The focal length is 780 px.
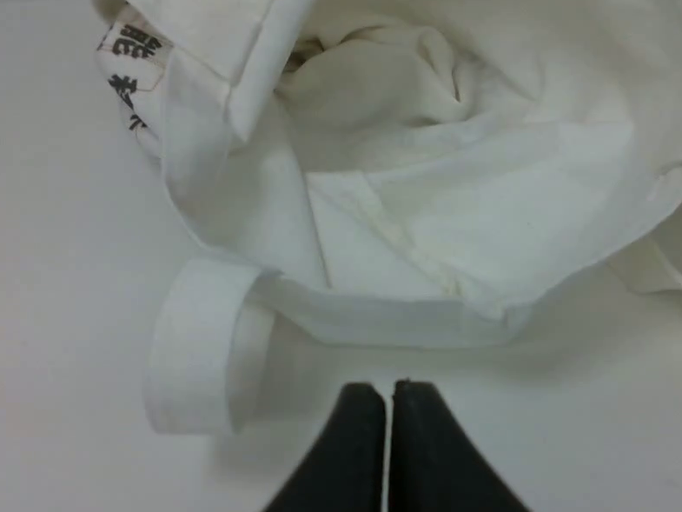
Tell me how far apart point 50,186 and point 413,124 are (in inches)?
7.20

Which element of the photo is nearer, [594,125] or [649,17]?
[649,17]

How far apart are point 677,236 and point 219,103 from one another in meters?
0.200

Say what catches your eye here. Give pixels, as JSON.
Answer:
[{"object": "bag", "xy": [438, 148]}]

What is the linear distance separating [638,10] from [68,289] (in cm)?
25.9

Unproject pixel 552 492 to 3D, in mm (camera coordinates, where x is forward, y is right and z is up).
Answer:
(255, 69, -77)

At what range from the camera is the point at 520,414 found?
10.94 inches

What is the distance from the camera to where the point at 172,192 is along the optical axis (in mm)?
268

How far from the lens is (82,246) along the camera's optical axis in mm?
361

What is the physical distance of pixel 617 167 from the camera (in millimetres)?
339

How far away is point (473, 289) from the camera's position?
31.4cm

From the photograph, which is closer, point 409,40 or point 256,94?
point 256,94

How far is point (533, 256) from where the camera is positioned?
1.062 feet

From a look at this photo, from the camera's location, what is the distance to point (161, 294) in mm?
335

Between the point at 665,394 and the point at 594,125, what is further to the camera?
the point at 594,125

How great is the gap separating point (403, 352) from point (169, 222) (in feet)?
0.441

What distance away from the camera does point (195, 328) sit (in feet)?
0.743

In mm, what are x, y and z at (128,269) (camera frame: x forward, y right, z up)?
(348, -93, -6)
